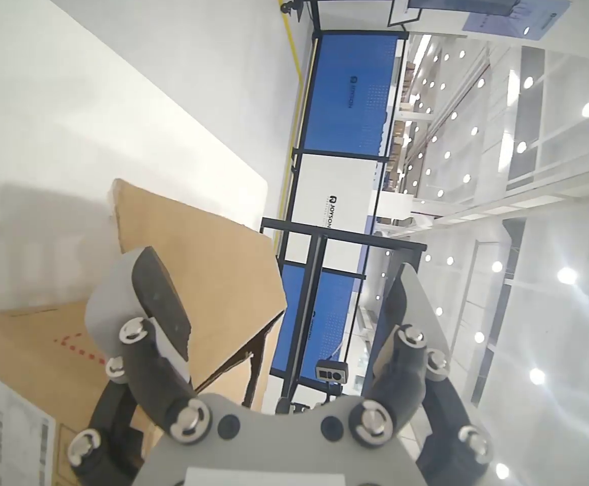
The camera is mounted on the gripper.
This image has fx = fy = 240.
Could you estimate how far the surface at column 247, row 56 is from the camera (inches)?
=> It's about 66.3 in away.
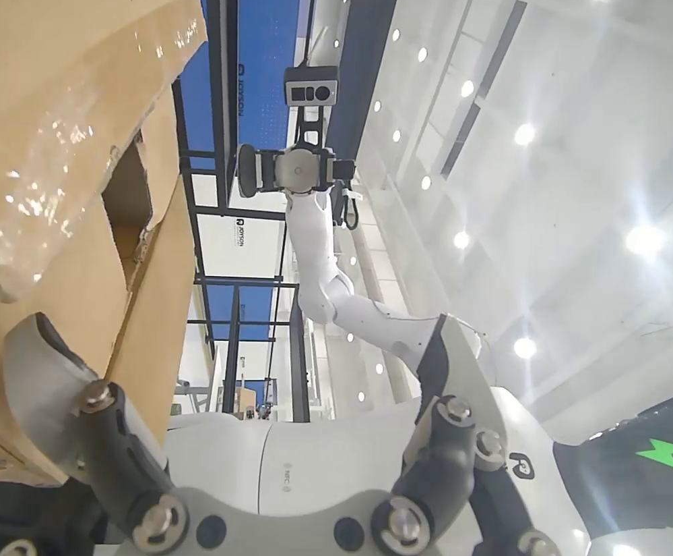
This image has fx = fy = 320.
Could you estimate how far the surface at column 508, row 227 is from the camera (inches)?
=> It's about 191.0 in away.
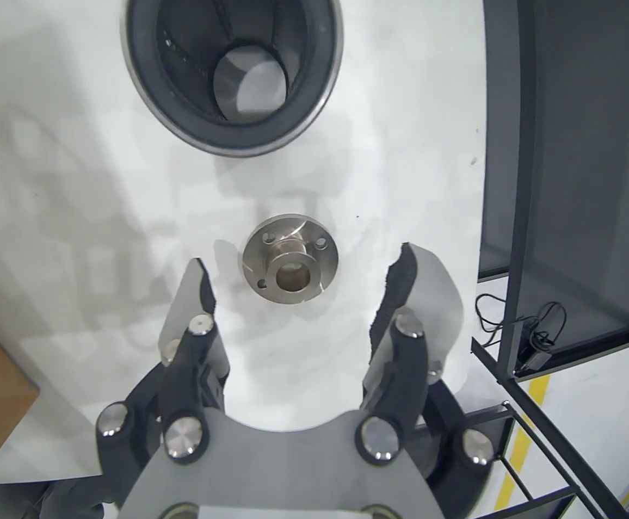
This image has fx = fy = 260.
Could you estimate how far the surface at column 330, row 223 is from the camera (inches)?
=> It's about 6.0 in away.
